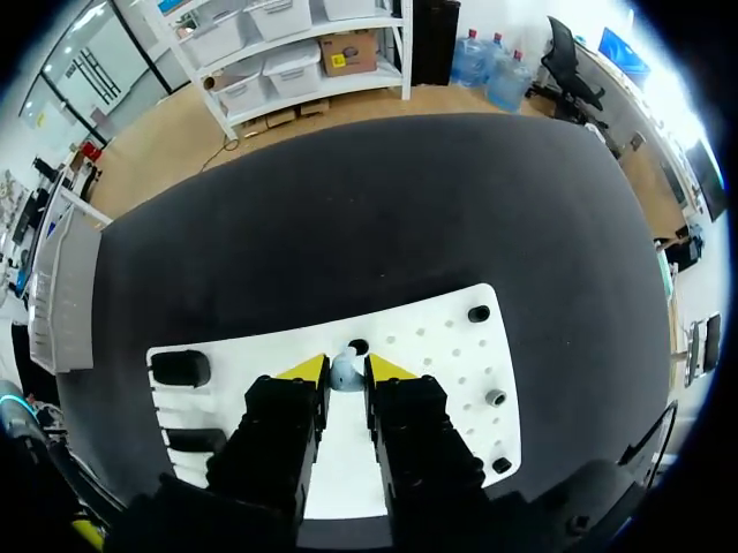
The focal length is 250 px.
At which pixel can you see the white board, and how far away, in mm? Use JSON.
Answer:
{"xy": [438, 346], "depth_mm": 142}

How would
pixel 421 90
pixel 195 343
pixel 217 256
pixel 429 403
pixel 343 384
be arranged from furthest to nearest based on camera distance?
pixel 421 90 → pixel 217 256 → pixel 195 343 → pixel 343 384 → pixel 429 403

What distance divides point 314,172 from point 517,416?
252mm

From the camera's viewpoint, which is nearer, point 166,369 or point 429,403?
point 429,403

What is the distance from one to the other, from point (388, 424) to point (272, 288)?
13.1cm

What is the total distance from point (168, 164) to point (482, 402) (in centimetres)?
215.1

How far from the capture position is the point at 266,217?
188 mm

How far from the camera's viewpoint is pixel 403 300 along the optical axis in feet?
0.520

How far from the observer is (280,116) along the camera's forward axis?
4.077 feet

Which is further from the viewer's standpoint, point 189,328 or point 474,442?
point 189,328

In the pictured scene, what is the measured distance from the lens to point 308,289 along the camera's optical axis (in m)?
0.167

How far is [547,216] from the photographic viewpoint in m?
0.164

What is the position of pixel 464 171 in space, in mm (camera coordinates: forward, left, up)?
(183, -94, 84)

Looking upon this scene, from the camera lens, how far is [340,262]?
0.170m

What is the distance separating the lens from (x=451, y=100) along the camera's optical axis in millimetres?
1216

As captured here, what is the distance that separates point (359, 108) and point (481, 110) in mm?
803

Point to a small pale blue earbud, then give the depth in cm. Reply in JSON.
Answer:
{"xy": [343, 373], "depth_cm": 9.4}

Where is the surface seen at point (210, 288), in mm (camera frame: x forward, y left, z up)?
(176, 119, -16)

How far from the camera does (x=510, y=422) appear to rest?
120 mm
